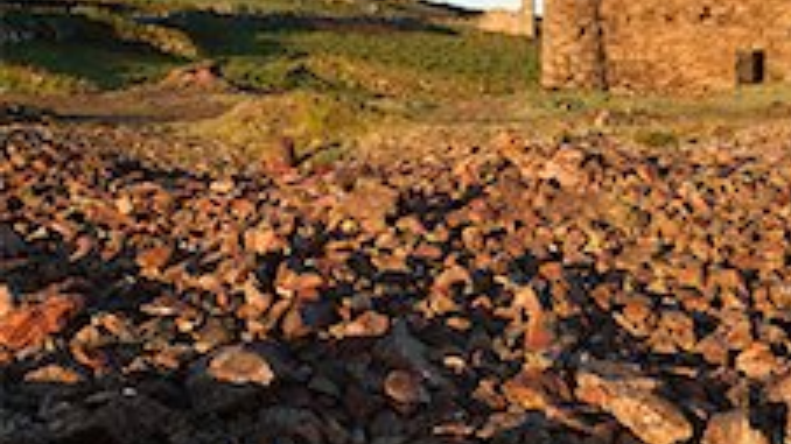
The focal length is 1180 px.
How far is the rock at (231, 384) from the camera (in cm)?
472.3
